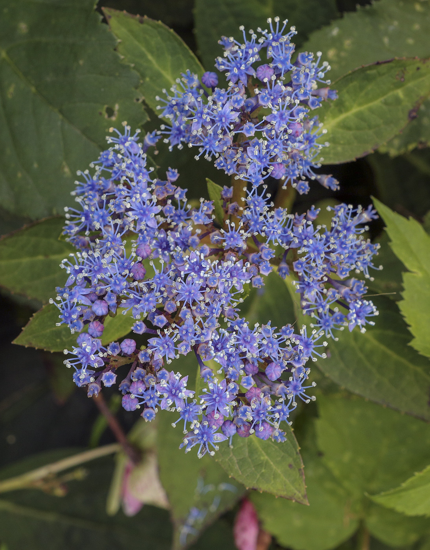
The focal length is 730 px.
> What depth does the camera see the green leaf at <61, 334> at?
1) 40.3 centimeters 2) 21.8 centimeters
2
